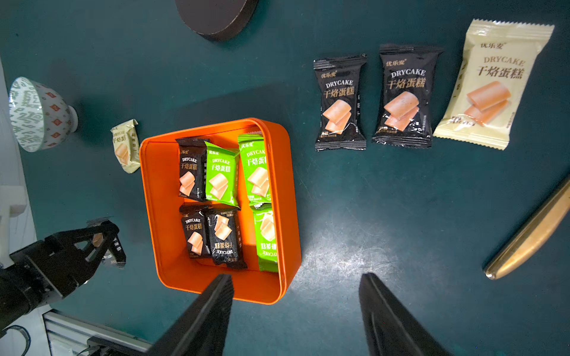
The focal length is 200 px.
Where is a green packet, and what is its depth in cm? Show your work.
Location: (222, 158)
Endpoints: (221, 202), (222, 148)
Size in pixels = √((222 - 221)² + (202 - 148)²) = 54 px
Actual size ≈ 6.8 cm
Distance from the camera = focal length × actual size / size in pixels = 200 × 6.8 / 54 = 25.2 cm
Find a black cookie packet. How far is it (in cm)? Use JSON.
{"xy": [337, 72], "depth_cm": 20.6}
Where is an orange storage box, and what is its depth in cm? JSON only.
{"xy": [187, 275], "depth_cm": 28.3}
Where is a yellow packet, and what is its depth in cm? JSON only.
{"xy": [503, 47], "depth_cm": 16.2}
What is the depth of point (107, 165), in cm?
38.0
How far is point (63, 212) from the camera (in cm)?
45.1
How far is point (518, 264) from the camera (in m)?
0.178
